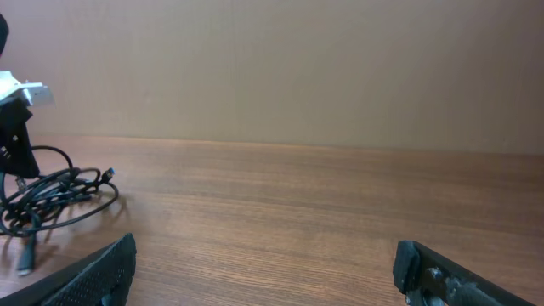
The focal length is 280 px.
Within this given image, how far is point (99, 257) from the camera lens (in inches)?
3.00

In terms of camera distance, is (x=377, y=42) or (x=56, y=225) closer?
(x=56, y=225)

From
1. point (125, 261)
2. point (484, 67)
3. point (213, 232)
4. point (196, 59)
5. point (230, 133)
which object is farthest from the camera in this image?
point (230, 133)

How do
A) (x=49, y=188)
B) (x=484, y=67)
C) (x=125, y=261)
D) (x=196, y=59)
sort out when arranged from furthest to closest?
(x=196, y=59), (x=484, y=67), (x=49, y=188), (x=125, y=261)

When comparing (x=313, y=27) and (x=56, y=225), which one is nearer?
(x=56, y=225)

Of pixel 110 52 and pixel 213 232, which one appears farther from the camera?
pixel 110 52

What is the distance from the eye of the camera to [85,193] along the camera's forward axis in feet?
1.519

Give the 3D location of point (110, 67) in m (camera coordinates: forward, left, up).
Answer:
(0.662, 0.383, 0.205)

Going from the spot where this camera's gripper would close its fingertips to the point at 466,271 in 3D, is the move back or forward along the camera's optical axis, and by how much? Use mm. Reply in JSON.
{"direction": "back", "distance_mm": 25}

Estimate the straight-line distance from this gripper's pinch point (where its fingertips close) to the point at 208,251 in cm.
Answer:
28.0

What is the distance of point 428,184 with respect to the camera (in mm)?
464

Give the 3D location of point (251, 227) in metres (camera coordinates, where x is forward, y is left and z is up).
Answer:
(0.385, 0.025, -0.105)

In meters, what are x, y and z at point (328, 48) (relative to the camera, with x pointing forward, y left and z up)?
(0.544, -0.117, 0.205)

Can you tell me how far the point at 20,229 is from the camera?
384mm

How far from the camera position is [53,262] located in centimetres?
34.1

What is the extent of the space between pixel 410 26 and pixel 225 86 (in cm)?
38.5

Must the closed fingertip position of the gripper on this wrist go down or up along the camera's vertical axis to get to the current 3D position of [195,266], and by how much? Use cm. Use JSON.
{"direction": "down", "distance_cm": 10.1}

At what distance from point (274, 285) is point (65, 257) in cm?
26.9

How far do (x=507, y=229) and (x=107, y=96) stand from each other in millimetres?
838

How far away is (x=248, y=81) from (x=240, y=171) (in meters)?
0.206

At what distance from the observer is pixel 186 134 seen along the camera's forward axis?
69.9 cm

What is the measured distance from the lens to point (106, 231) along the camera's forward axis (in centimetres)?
38.8

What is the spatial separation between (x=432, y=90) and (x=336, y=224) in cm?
35.3

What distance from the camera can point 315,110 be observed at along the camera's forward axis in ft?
1.976

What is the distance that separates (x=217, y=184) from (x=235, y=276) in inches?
8.17

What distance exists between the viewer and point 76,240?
37.4 cm

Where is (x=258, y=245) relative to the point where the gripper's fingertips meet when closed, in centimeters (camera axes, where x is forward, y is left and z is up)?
(25.9, 1.3, -8.5)
